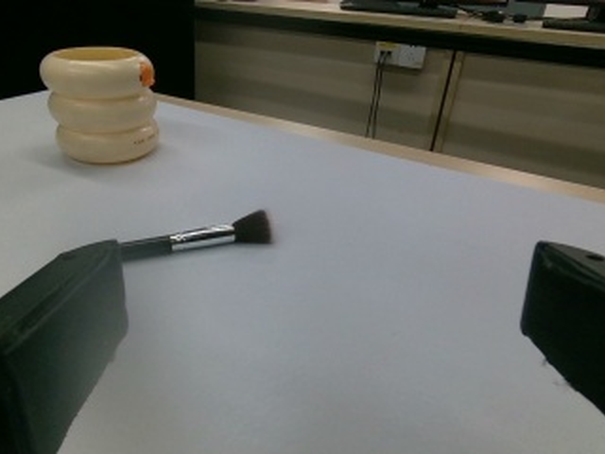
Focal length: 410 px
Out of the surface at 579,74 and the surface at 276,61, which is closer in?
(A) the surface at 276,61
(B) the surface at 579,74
B
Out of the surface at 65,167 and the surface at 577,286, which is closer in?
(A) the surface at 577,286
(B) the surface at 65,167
A
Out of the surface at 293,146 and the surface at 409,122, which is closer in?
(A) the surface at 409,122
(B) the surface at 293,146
B
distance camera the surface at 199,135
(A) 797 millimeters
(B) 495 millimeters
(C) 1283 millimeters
B
